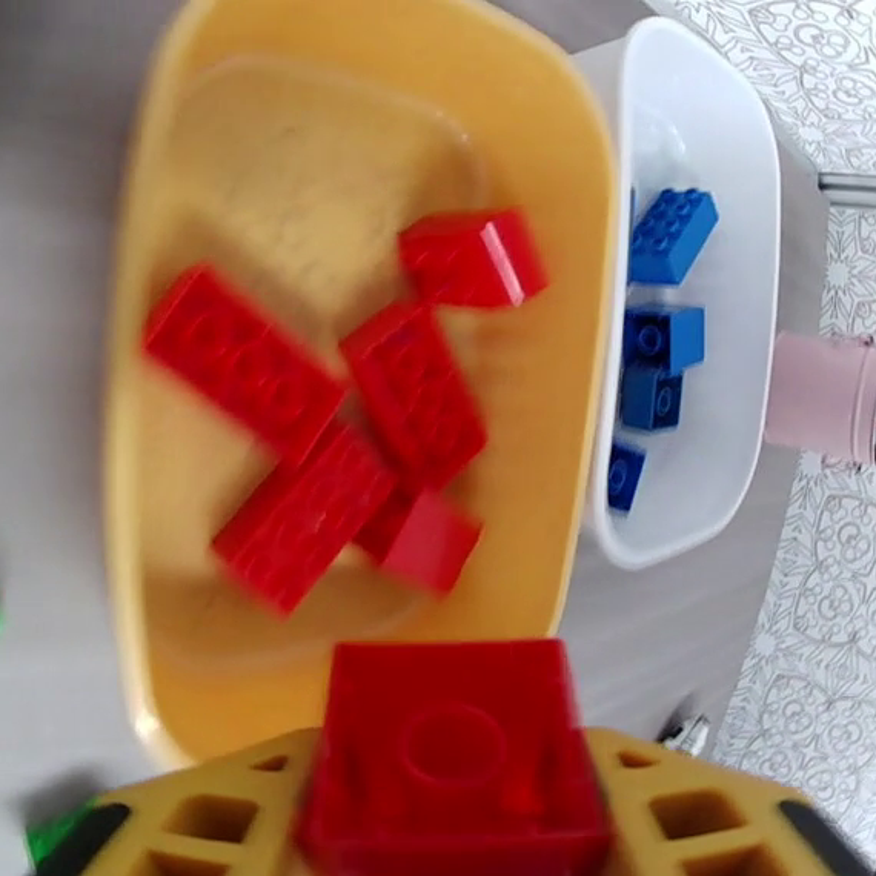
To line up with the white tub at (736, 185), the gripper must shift right.
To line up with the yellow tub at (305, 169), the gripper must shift left.
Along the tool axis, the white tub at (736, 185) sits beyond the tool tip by 298 millimetres.
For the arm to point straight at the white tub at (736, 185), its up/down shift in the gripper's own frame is 76 millimetres up.
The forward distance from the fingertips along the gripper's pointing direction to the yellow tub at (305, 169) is 167 millimetres.
